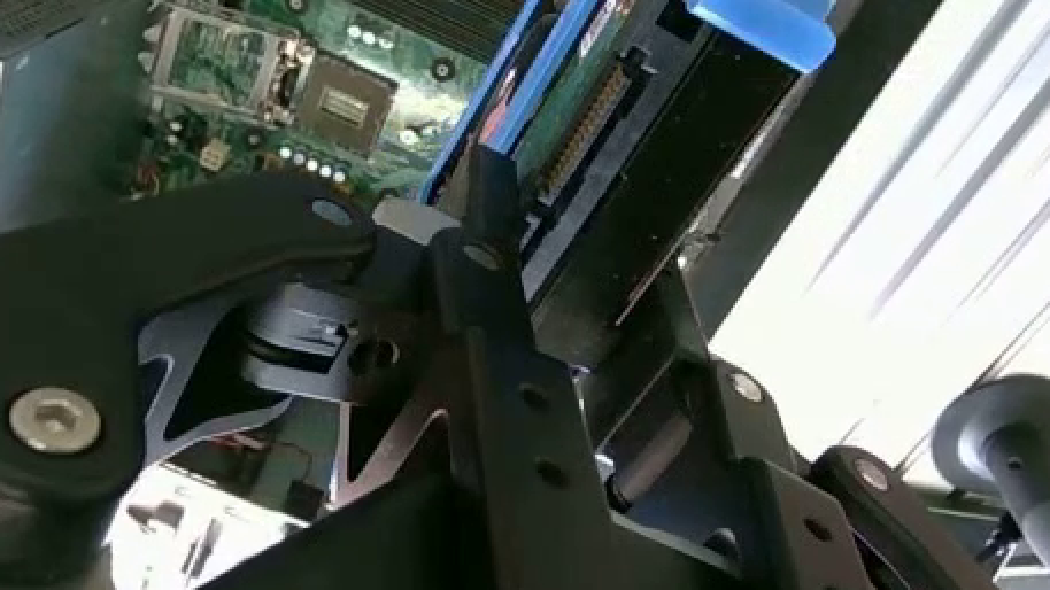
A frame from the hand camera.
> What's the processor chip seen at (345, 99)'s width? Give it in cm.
approximately 4.3 cm
